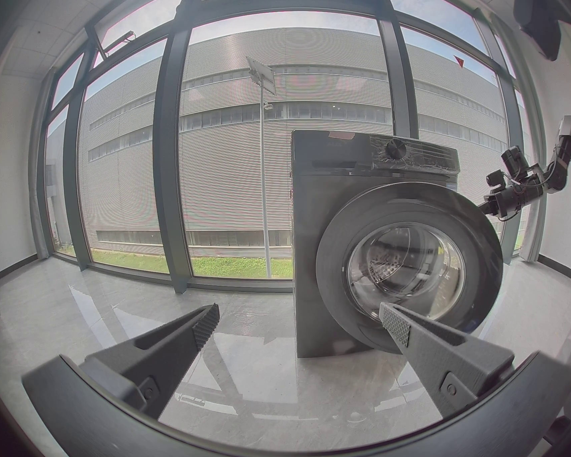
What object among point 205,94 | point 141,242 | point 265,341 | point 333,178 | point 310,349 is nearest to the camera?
point 333,178

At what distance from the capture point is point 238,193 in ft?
3.425

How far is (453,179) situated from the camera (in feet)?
1.390

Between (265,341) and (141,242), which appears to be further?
(141,242)

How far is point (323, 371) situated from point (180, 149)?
4.717 feet

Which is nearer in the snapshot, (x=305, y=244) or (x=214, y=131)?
(x=305, y=244)

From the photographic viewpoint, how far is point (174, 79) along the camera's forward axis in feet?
2.614

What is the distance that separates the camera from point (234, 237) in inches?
44.21

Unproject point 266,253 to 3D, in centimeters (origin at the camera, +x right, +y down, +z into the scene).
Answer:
(-12.1, 16.1, 111.6)

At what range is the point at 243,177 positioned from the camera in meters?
1.019

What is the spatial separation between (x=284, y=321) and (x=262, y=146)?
3.215 ft

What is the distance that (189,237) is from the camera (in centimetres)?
114.2

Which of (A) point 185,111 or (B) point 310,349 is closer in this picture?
(B) point 310,349

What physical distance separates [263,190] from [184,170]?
0.559 meters

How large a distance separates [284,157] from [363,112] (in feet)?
1.872

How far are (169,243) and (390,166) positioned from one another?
1202 millimetres

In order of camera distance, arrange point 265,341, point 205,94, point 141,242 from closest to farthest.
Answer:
1. point 265,341
2. point 205,94
3. point 141,242

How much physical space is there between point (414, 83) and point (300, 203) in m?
1.222

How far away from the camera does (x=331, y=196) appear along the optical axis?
17.72 inches

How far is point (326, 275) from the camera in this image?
0.479 metres

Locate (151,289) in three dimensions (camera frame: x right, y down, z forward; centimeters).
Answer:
(-102.0, 46.8, 109.8)

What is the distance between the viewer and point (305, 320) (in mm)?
555

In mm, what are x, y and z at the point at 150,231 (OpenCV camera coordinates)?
(-1037, 35, 1146)
